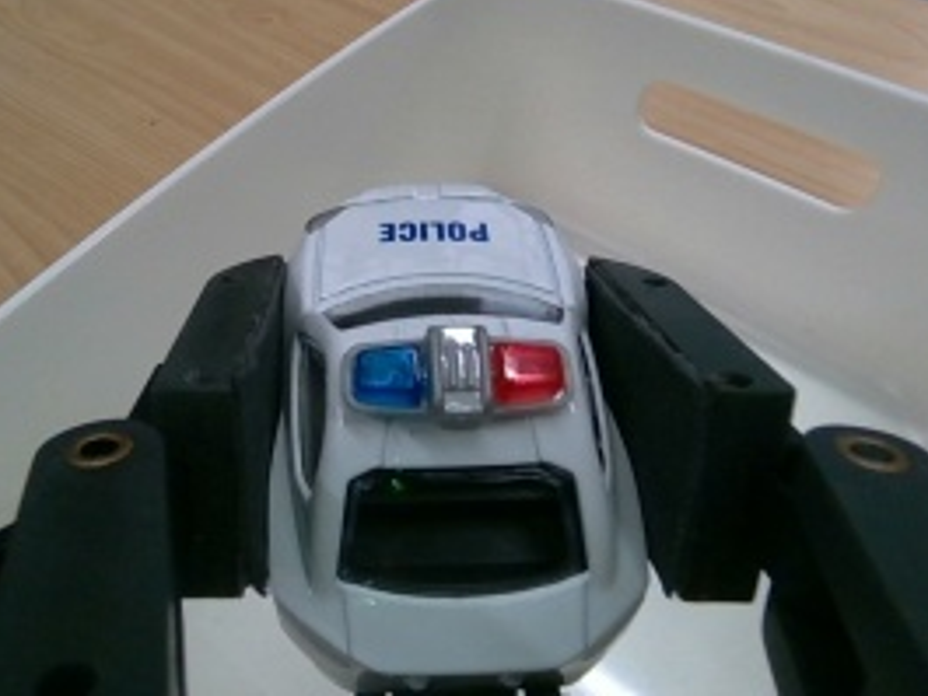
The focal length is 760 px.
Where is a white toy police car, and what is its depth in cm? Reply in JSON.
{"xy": [460, 571], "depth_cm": 7.7}
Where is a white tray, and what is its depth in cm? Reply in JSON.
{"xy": [919, 302], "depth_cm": 21.7}
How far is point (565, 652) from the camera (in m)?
0.074
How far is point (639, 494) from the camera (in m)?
0.085
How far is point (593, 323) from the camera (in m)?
0.097
